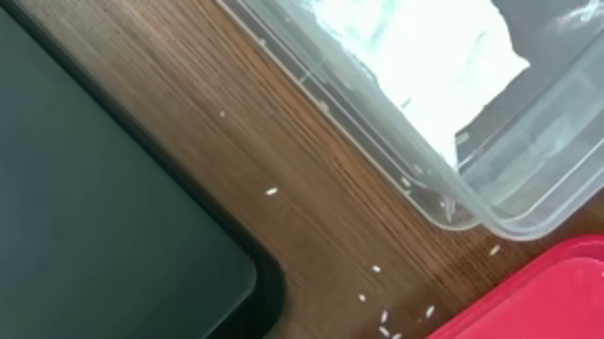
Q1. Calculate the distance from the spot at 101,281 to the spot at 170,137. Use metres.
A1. 0.078 m

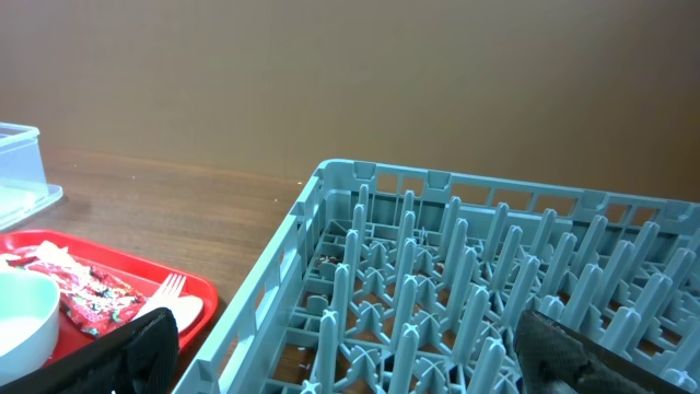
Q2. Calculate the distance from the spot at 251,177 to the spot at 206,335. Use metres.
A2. 0.371 m

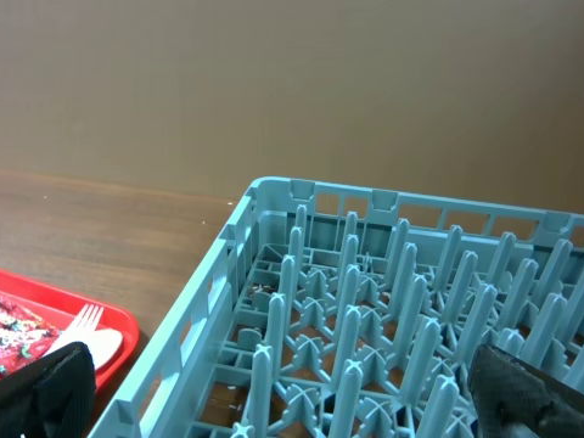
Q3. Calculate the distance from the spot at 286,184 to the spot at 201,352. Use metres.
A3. 0.238 m

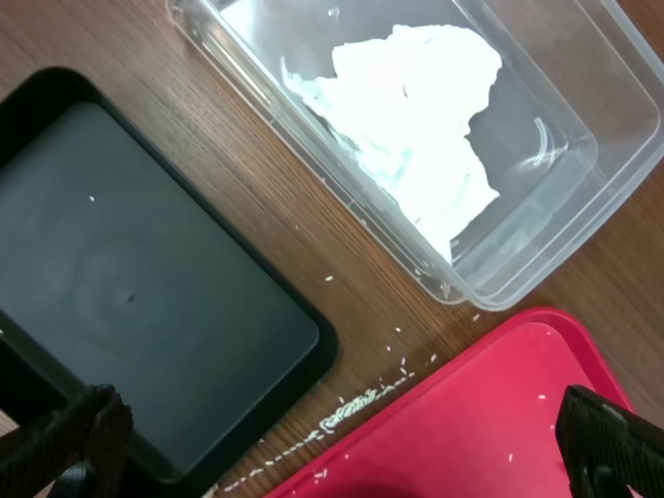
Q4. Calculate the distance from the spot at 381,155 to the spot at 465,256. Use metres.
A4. 0.105 m

